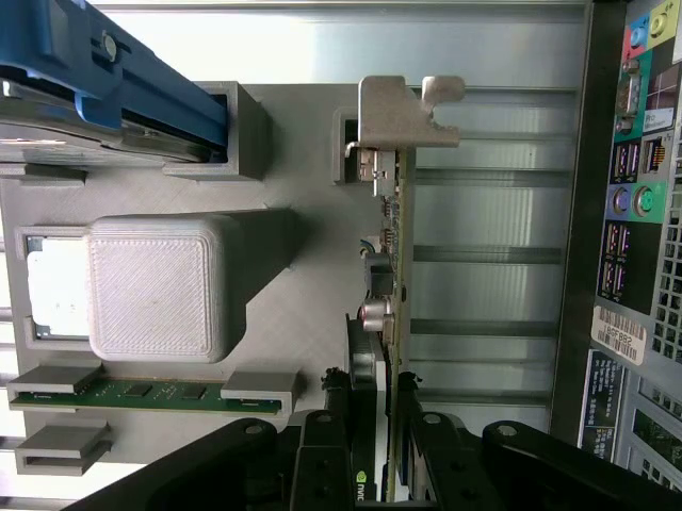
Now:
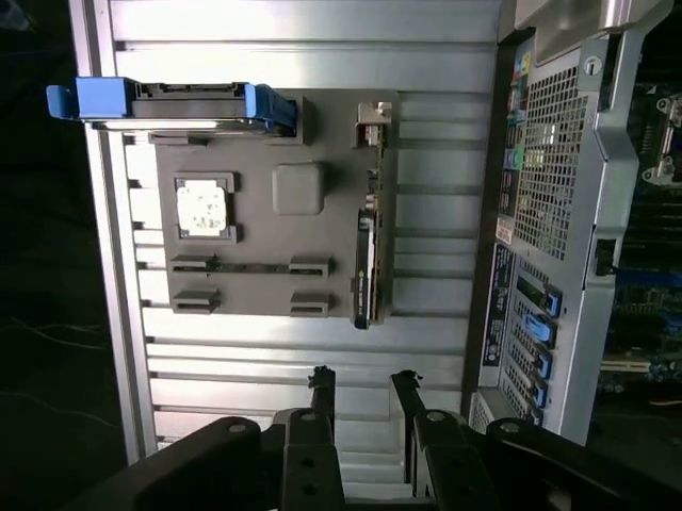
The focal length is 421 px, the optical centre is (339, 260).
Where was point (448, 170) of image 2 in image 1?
[501, 222]
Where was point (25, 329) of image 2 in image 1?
out of view
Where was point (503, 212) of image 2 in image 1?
[610, 298]
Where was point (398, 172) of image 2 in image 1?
[414, 226]
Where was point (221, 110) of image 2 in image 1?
out of view
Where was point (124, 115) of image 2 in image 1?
out of view
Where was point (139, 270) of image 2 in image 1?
out of view
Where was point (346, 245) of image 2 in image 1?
[326, 350]
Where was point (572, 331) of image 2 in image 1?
out of view
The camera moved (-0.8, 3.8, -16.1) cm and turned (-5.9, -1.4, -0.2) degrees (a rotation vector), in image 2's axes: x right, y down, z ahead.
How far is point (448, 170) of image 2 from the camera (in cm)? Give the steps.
Same point in image 1: (501, 222)
Lens distortion: small
Corrected for the turn = (501, 222) rotated by (5.9, 1.4, 0.2) degrees = (516, 178)
Disparity in x = 516 - 448 = 68 px
Pixels from centre = 516 - 339 = 177 px
Depth = (focal length × move right - pixels from centre × move ahead) / disparity = (421 × (-0.8) - 177 × (-16.1)) / 68 = (-336.8 - (-2849.7)) / 68 = 2512.9 / 68 = 37.0 cm
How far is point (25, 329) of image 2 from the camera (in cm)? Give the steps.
Same point in image 1: out of view, so can't triangulate
Depth ≈ 138.6 cm
